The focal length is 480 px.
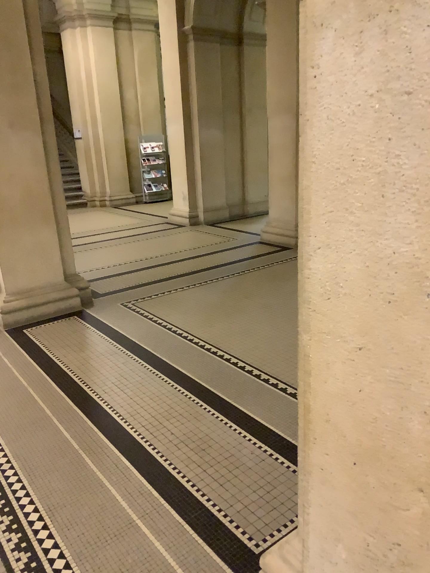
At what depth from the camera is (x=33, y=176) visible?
4.20 meters

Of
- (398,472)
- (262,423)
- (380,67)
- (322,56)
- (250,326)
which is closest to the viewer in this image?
(380,67)

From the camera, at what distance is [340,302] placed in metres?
0.98

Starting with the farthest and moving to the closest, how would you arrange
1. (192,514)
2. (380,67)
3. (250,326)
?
(250,326), (192,514), (380,67)

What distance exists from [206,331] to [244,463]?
1.66 m

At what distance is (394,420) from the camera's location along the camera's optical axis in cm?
93

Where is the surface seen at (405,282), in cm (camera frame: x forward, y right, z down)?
(85, 34, 0)

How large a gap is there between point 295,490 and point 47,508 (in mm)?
1109

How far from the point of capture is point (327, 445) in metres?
1.11

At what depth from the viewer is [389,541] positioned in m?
1.01

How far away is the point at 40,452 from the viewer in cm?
250

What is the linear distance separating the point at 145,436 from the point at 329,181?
6.73ft

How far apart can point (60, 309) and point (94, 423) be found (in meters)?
1.95

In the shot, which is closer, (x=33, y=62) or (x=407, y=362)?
(x=407, y=362)

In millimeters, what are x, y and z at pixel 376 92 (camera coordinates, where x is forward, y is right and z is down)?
(808, 276, -320)

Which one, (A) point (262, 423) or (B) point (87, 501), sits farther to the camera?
(A) point (262, 423)

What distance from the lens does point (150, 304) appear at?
4578mm

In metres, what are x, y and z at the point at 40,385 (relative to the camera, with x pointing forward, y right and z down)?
(3.20, -1.17, 0.71)

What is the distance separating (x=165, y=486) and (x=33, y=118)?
3327 mm

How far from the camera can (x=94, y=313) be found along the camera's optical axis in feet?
14.6

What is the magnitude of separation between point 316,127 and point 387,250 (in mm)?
276

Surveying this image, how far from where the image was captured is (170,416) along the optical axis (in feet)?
9.10

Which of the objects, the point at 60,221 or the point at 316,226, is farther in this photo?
the point at 60,221
